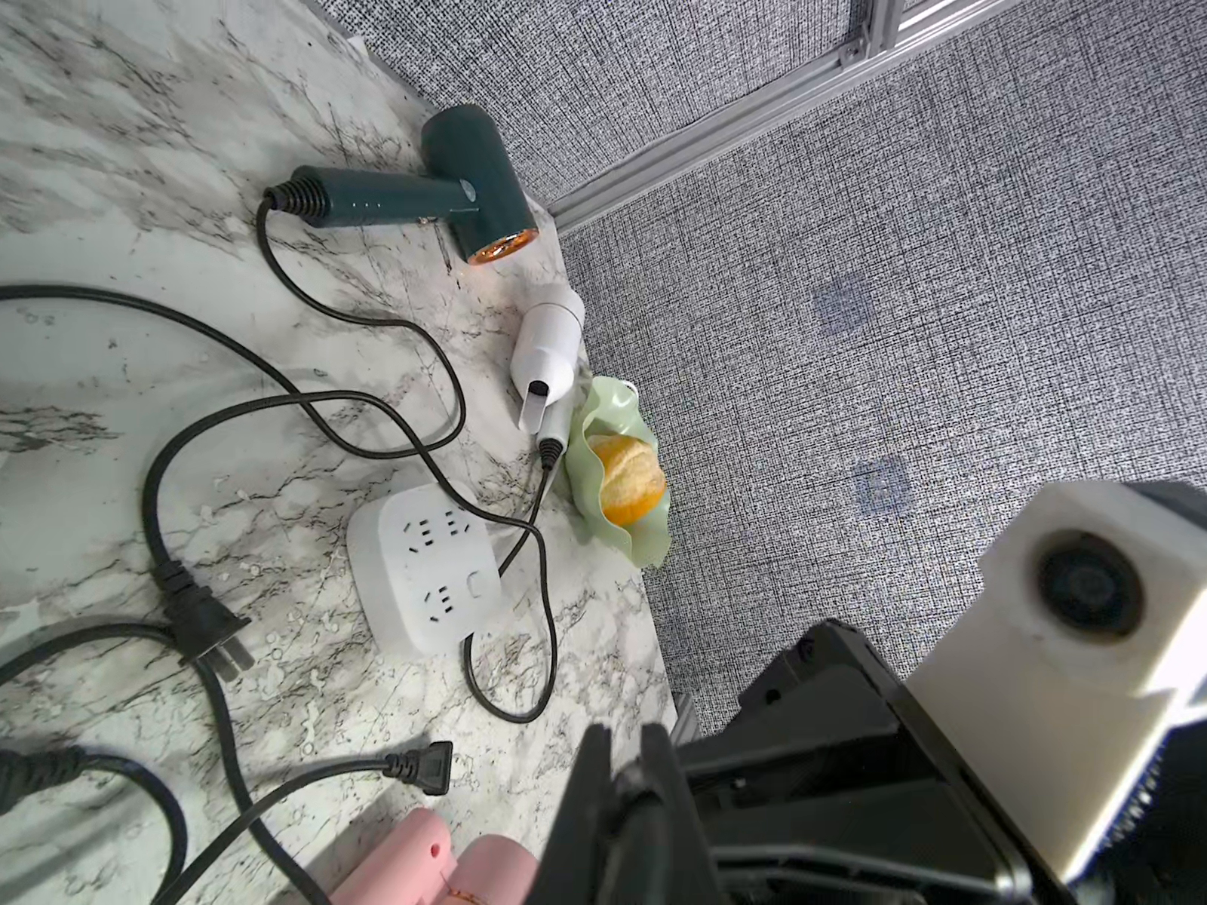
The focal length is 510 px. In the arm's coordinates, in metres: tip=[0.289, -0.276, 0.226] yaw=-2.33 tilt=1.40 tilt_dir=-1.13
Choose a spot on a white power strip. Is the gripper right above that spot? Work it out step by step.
White power strip: pixel (425, 567)
Where the gripper would land: (33, 819)
Gap right in the image ≈ 0.105 m
Gap up in the image ≈ 0.130 m
Image right, in the arm's axes = (cos(yaw), sin(yaw)) = (cos(-2.33), sin(-2.33)) = (-0.688, -0.725)
Image up, in the arm's axes = (-sin(yaw), cos(yaw)) = (0.725, -0.688)
Move = gap right × image right + gap up × image up = 0.105 × (-0.688, -0.725) + 0.130 × (0.725, -0.688) = (0.022, -0.166) m
New position = tip + move = (0.289, -0.276) + (0.022, -0.166) = (0.311, -0.442) m
Length of the move = √(0.022² + (-0.166)²) = 0.167 m
Lined up (within 0.02 m)? 0.167 ≥ 0.02, so no
